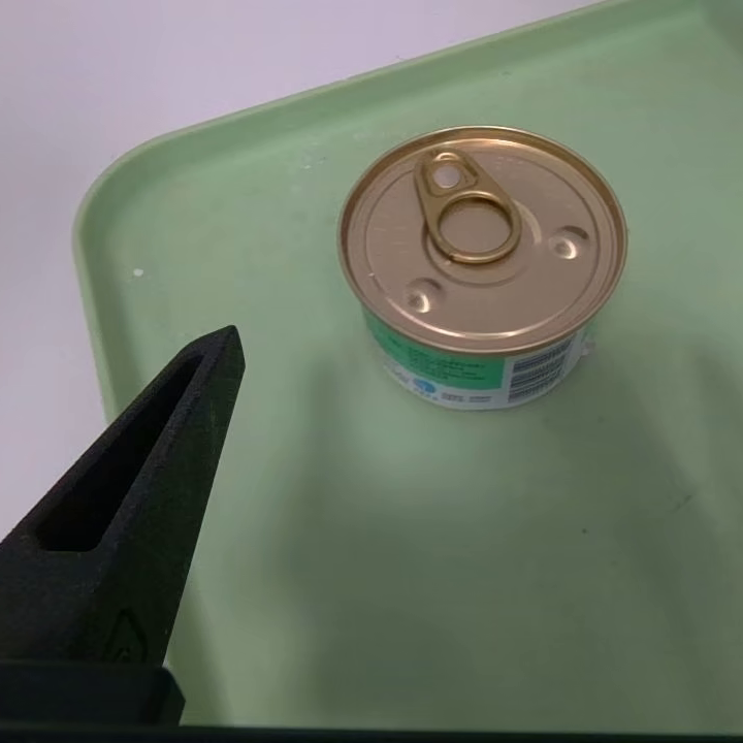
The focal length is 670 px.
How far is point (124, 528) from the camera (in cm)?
7.5
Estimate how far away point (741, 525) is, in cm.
15.7
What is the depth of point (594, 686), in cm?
14.3
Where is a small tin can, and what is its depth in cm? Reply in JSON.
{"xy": [480, 218], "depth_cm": 16.2}
